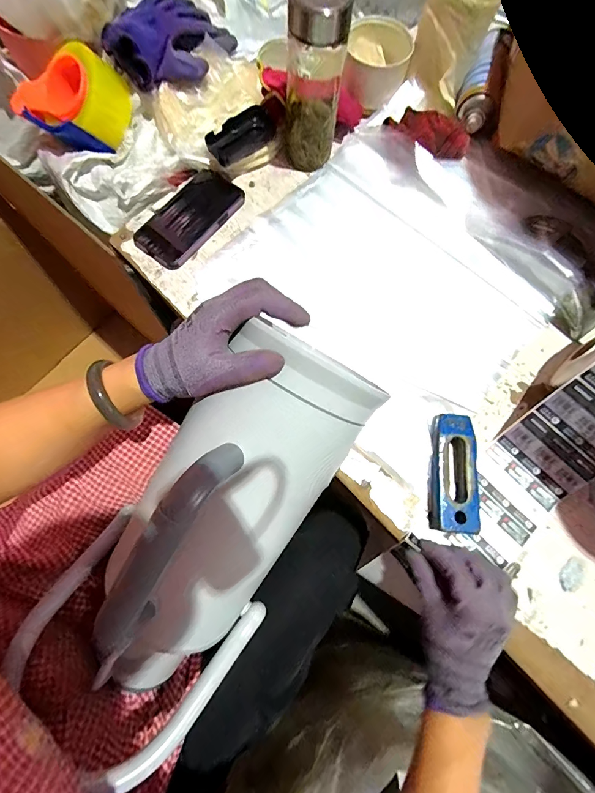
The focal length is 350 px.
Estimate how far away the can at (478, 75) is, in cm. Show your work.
Edges: (489, 29), (479, 133)
Actual span ≈ 16.1 cm
Apparent span = √((489 − 479)² + (133 − 29)²) = 104 px
Distance from the camera = focal length × actual span / apparent span = 350 × 16.1 / 104 = 54.2 cm
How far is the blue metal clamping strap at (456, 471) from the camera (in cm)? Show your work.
Edges: (454, 414), (453, 534)
Actual span ≈ 14.5 cm
Apparent span = √((454 − 453)² + (534 − 414)²) = 120 px
Distance from the camera = focal length × actual span / apparent span = 350 × 14.5 / 120 = 42.3 cm
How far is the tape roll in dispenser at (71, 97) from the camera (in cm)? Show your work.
Edges: (22, 82), (121, 144)
Actual span ≈ 16.8 cm
Apparent span = √((121 − 22)² + (144 − 82)²) = 117 px
Distance from the camera = focal length × actual span / apparent span = 350 × 16.8 / 117 = 50.3 cm
